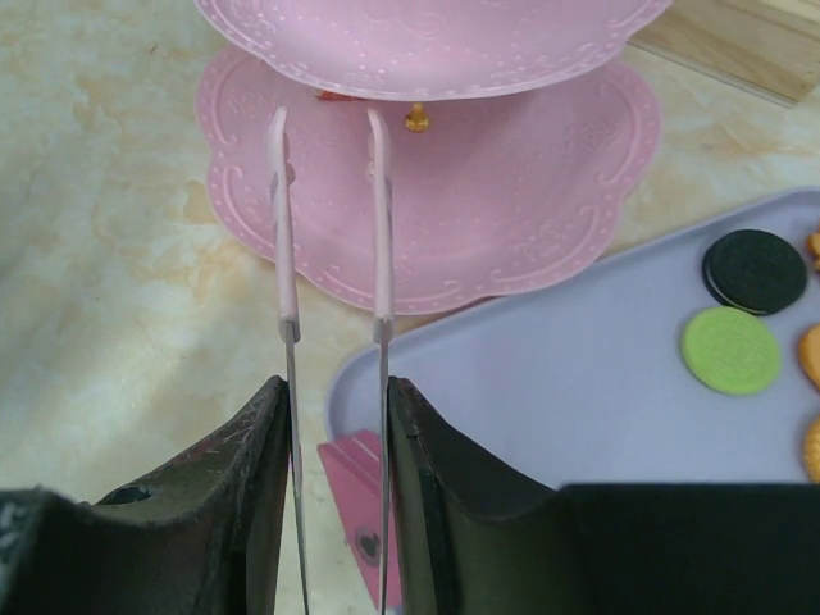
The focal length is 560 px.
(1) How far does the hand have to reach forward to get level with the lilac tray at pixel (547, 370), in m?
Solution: 0.074
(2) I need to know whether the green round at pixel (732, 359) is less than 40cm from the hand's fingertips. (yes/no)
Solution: Yes.
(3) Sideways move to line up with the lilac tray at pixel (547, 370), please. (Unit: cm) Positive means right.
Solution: +9.8
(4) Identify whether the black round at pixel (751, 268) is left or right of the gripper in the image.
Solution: right
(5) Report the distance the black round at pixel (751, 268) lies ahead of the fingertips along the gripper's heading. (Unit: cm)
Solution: 11.5
